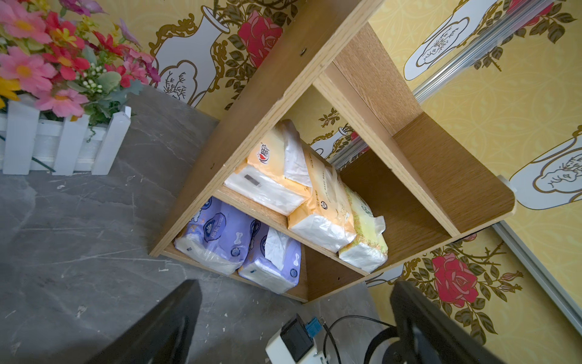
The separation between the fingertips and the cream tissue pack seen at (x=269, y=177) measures 13.9 cm.
